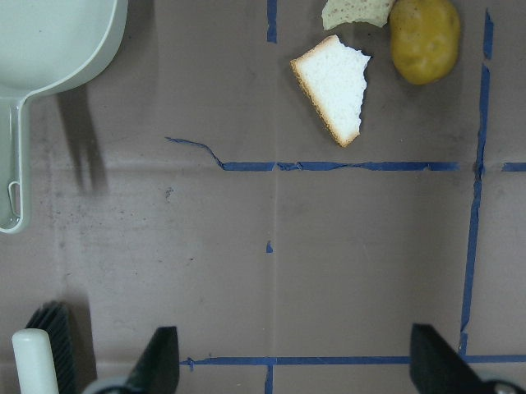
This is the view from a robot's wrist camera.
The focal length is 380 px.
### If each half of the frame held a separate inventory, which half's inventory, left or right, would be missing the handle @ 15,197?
Right.

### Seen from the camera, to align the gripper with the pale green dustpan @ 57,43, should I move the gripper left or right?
Left.

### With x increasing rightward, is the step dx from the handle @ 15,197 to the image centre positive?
Yes.

